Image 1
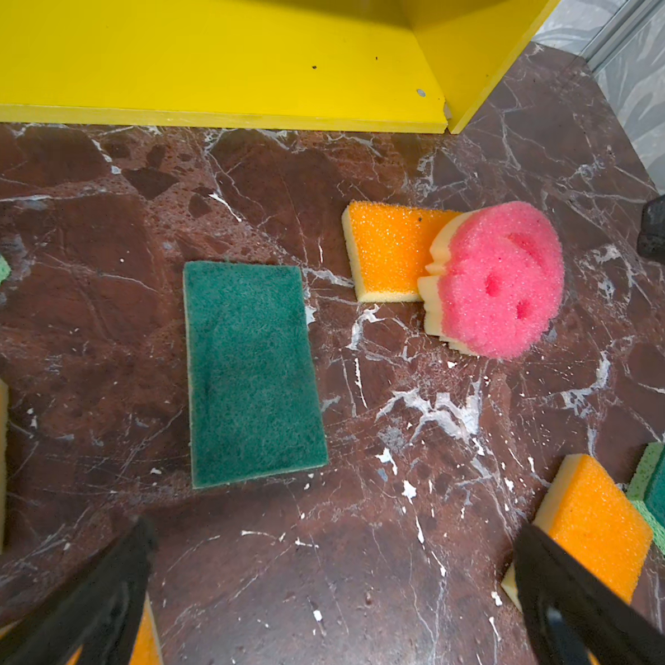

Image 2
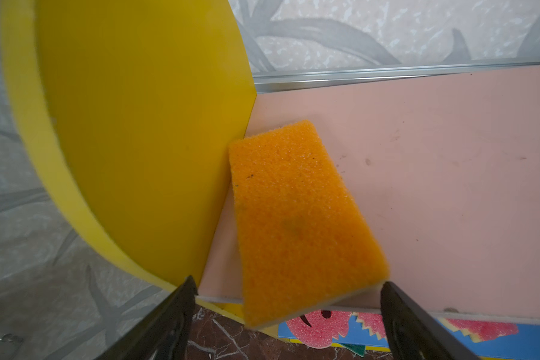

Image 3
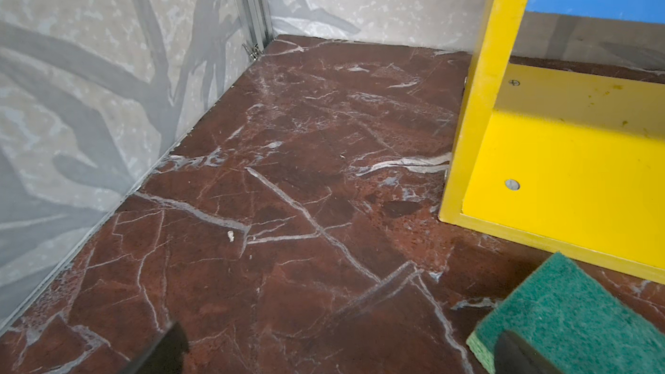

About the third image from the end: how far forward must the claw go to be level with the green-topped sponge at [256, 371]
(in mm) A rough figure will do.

119

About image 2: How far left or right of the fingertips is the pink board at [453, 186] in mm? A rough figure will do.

right by 109

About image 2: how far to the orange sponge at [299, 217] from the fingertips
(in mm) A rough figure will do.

36

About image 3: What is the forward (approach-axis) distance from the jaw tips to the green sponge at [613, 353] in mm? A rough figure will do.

35

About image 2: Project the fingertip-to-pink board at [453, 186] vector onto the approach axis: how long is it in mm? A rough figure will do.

53

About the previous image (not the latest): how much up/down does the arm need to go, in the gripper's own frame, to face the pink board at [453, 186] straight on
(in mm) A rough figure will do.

up by 25

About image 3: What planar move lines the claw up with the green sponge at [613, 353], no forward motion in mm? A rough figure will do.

right by 131 and down by 53

